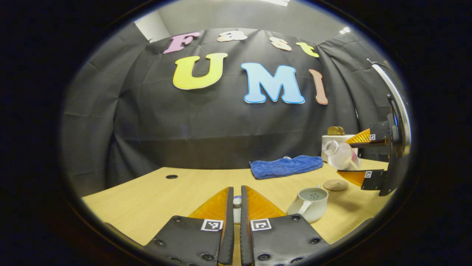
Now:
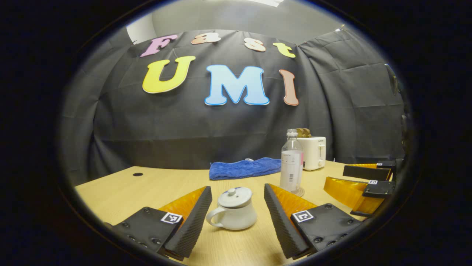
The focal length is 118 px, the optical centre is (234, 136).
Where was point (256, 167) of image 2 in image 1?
[298, 165]
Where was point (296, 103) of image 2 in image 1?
[326, 102]
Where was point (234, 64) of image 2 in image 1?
[267, 62]
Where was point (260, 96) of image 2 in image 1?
[296, 95]
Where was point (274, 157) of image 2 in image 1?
[310, 155]
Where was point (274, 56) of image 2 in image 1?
[300, 55]
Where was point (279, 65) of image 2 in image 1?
[307, 64]
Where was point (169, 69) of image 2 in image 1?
[200, 66]
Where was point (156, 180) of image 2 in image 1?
[197, 182]
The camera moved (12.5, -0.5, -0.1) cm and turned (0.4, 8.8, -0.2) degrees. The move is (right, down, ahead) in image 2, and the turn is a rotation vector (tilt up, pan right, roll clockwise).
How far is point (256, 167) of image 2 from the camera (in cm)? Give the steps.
Same point in image 1: (298, 165)
Lens distortion: too large to triangulate
Estimated depth ~ 55.4 cm
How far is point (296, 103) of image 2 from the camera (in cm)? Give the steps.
Same point in image 1: (326, 102)
Lens distortion: too large to triangulate
Estimated depth ~ 74.5 cm
